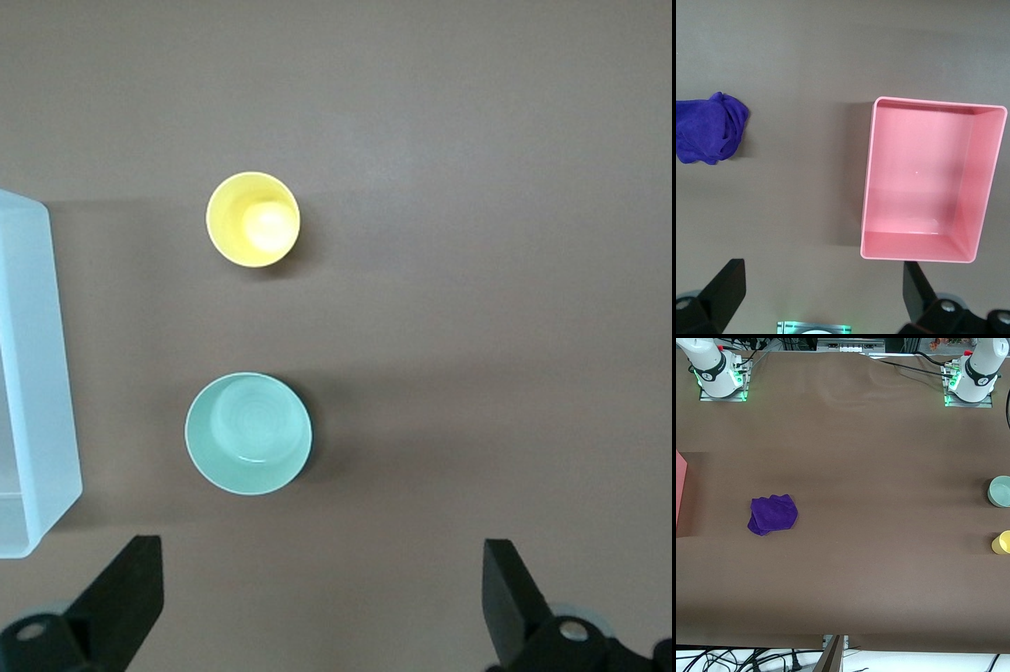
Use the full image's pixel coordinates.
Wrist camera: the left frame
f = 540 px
### Width of the bowl @ column 248, row 433 greater than 6 cm?
yes

### camera to the cup @ column 254, row 221 distance pls
[cm]
52.5

